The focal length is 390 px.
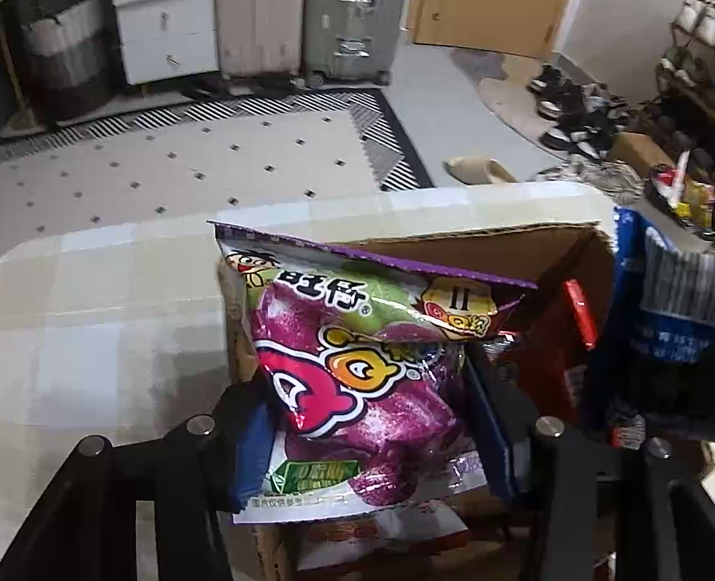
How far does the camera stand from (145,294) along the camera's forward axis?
259 millimetres

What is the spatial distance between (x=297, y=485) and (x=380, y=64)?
150.4cm

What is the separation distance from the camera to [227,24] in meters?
1.045

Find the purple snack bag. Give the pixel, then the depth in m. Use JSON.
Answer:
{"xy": [352, 359], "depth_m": 0.108}

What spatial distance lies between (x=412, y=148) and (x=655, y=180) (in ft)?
2.400

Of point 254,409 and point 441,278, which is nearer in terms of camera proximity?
point 254,409

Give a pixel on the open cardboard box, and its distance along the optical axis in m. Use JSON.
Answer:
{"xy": [554, 249], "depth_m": 0.184}

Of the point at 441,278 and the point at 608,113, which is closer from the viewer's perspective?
the point at 441,278

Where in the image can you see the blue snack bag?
(700,302)

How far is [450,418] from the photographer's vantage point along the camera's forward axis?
0.345 ft

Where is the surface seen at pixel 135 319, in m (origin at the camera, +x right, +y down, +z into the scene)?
(-0.158, 0.024, 0.247)

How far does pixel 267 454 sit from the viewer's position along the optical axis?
94 millimetres

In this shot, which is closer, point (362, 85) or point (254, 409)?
point (254, 409)

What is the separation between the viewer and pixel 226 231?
0.105 m

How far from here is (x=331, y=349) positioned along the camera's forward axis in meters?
0.107

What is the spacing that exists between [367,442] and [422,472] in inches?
0.87

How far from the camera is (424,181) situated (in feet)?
3.493

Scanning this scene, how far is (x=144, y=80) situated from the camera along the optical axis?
3.715 ft

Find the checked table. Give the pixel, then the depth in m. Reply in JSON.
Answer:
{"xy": [92, 309], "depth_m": 0.246}

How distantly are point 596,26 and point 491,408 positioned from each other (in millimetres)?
2549

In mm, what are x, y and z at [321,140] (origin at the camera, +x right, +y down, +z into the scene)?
(-114, -452, 1129)
